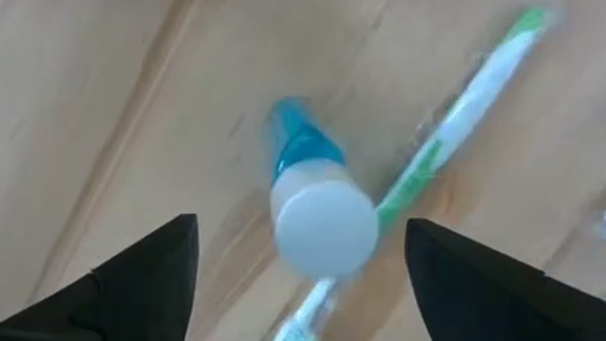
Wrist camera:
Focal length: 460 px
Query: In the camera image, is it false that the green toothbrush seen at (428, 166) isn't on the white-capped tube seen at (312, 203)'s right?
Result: yes
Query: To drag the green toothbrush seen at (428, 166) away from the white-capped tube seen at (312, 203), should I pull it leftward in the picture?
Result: no
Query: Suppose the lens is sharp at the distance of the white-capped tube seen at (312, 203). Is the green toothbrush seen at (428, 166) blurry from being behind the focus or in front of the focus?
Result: behind the focus
